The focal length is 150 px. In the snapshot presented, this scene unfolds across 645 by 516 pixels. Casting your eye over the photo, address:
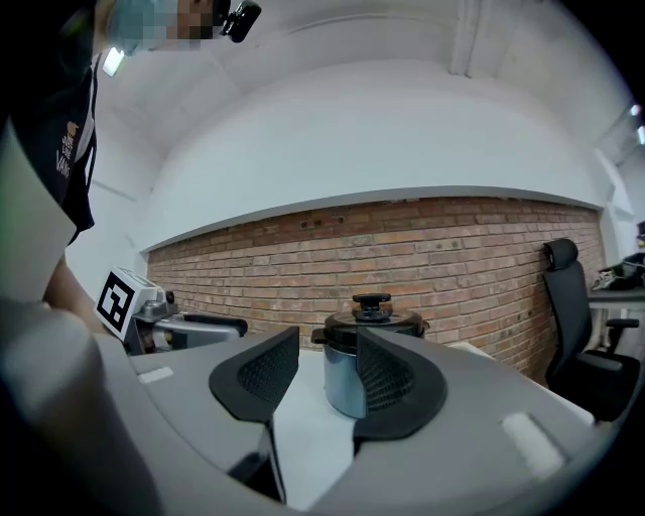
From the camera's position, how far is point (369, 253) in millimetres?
670

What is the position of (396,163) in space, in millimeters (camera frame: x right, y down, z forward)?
(321, -400, 570)

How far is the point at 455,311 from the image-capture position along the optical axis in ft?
1.708

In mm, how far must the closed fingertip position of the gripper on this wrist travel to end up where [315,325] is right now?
628

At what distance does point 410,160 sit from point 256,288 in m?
0.997

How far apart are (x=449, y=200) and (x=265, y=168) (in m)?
0.989

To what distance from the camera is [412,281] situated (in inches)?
23.55

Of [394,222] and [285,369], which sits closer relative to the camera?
[285,369]

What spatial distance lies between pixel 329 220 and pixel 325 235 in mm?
81

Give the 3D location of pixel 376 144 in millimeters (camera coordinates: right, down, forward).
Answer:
(255, -528, 612)

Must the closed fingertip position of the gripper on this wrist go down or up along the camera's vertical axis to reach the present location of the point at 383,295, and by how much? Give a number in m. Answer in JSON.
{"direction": "down", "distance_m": 0.046}

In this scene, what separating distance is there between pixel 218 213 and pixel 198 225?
0.711 ft

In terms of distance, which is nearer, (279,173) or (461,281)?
(461,281)

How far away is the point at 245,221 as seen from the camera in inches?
32.22

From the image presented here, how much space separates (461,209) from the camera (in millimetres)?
584

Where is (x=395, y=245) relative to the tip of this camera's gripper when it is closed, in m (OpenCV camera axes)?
(0.333, -0.096, 0.539)

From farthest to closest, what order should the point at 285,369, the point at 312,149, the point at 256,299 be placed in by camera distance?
the point at 256,299, the point at 312,149, the point at 285,369

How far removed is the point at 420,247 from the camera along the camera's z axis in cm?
61.4

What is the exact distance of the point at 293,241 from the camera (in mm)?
783

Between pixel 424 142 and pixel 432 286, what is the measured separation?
0.682 meters

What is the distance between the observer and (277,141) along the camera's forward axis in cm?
78.2

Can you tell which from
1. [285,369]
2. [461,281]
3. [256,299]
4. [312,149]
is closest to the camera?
[285,369]

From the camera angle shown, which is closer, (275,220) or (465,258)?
(465,258)

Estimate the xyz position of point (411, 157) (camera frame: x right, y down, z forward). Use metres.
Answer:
(0.397, -0.437, 0.558)

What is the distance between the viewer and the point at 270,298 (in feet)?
2.485

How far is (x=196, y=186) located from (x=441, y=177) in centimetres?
161.0

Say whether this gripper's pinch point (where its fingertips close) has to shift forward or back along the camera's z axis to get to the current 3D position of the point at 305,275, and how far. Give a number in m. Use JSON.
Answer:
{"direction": "forward", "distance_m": 0.623}
